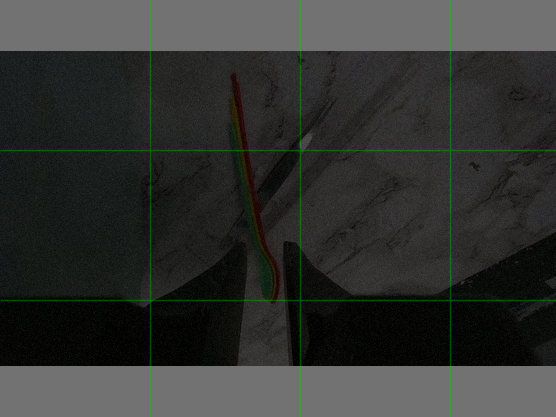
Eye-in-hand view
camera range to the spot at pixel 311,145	172 millimetres
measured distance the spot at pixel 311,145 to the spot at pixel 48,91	143 millimetres
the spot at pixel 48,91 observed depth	145 millimetres
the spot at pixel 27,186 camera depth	163 millimetres
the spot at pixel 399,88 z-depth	164 millimetres
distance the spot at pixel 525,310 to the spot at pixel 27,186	391 millimetres
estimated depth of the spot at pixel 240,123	160 millimetres
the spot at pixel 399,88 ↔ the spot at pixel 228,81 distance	98 millimetres
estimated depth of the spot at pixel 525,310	252 millimetres
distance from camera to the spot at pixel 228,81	153 millimetres
